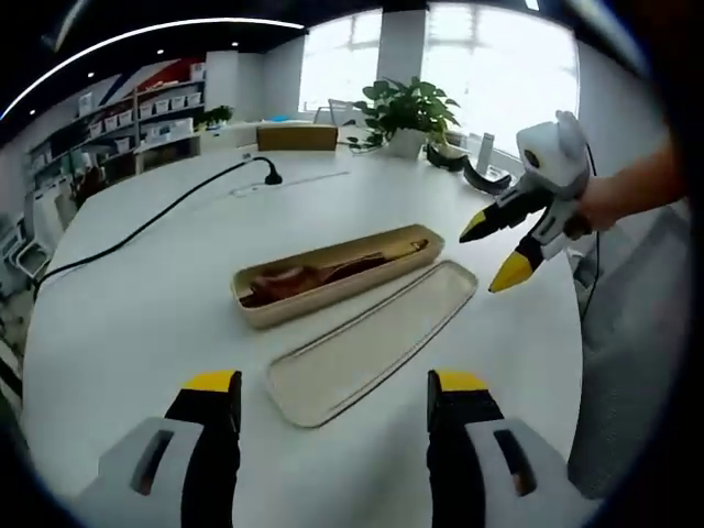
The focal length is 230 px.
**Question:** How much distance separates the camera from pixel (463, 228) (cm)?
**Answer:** 36.4 cm

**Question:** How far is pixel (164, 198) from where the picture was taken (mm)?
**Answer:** 377 mm

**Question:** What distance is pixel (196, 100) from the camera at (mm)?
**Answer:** 3269 mm

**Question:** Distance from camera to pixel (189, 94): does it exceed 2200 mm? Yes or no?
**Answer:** yes

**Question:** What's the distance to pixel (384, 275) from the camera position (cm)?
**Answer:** 22.3 cm

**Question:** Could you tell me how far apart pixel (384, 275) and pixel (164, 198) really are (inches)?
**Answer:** 18.7 in

